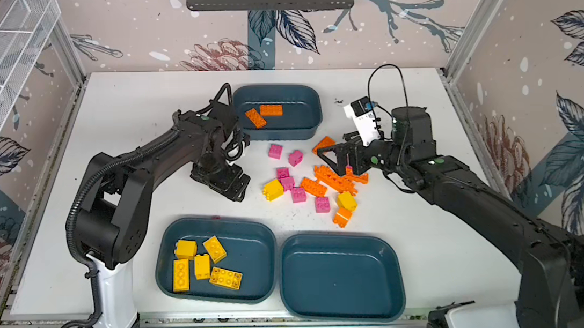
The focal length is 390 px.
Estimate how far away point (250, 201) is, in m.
0.965
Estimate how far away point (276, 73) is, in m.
1.278
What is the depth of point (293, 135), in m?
1.072
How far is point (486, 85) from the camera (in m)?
1.142
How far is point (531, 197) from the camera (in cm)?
92.9
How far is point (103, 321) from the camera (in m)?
0.610
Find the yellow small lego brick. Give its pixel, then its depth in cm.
(347, 201), 94.2 cm
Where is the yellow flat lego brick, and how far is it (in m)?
(212, 246), 0.874 m
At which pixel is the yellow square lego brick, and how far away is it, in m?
(274, 191), 0.958 m
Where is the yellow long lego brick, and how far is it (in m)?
(181, 267), 0.849 m
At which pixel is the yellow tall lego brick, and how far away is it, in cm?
(202, 262), 83.9 cm
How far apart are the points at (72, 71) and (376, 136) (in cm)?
95.2
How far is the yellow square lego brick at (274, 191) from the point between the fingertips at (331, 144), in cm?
19.4
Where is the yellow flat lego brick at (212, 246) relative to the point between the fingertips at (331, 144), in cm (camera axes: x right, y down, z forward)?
-26.6, 22.9, 0.5
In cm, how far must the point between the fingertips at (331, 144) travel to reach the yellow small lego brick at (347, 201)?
17.0
